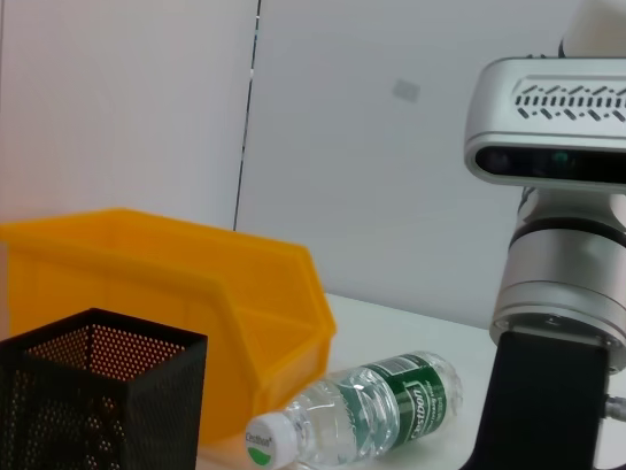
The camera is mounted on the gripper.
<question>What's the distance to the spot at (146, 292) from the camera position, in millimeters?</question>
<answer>452 mm</answer>
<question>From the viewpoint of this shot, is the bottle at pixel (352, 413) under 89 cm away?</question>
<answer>yes</answer>
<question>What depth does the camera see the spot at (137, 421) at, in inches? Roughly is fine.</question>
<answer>12 in</answer>
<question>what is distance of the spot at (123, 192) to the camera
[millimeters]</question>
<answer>692 mm</answer>
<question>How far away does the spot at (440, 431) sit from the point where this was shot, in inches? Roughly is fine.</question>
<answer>21 in</answer>
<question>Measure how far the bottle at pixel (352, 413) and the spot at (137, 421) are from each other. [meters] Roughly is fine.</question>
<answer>0.17 m</answer>
